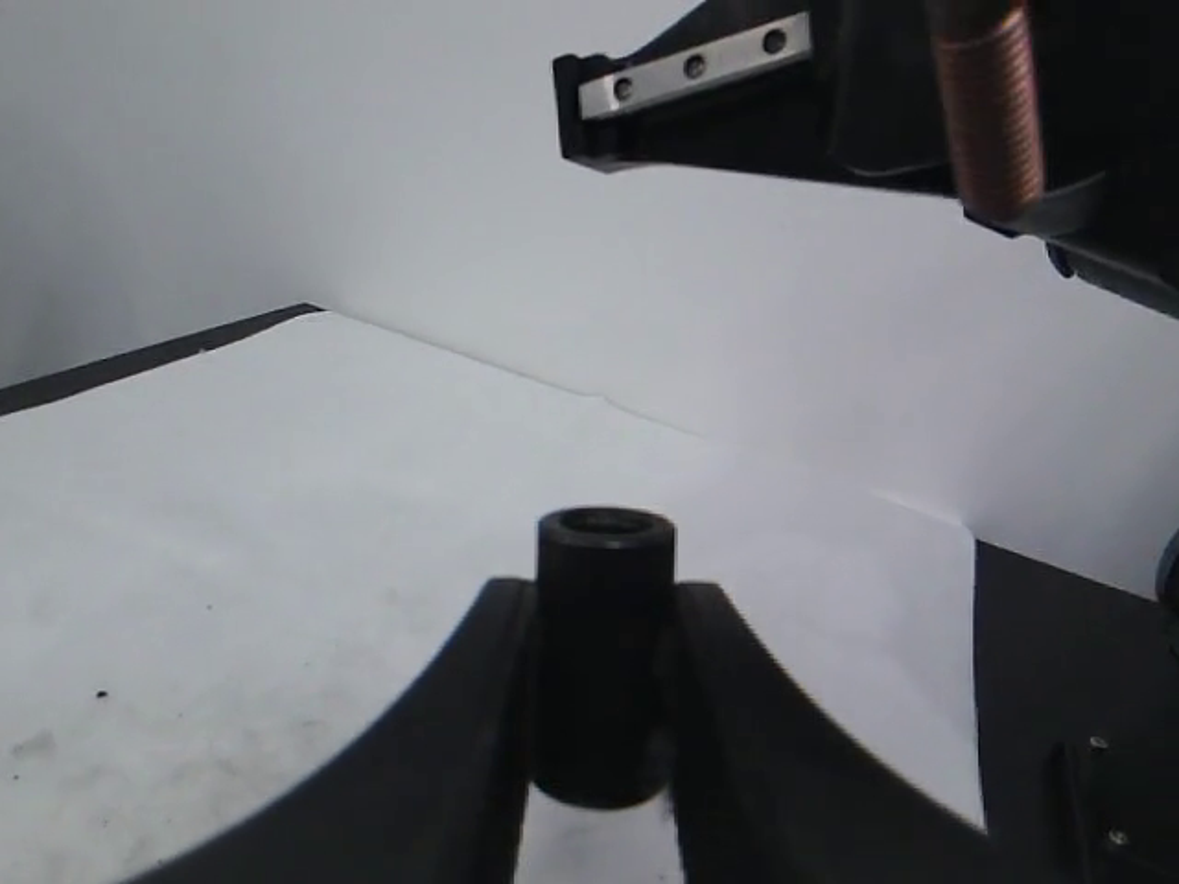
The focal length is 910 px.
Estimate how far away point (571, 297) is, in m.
0.76
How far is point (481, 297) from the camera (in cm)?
79.2
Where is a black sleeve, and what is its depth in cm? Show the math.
Position in the image: (607, 555)
Endpoints: (595, 807), (608, 507)
Span in the image = sqrt((608 - 595)**2 + (807 - 507)**2) = 300 px
Actual span ~ 3.7 cm
Distance from the camera = focal length * actual span / span in the image = 910 * 3.7 / 300 = 11.2 cm
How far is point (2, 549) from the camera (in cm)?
44.6
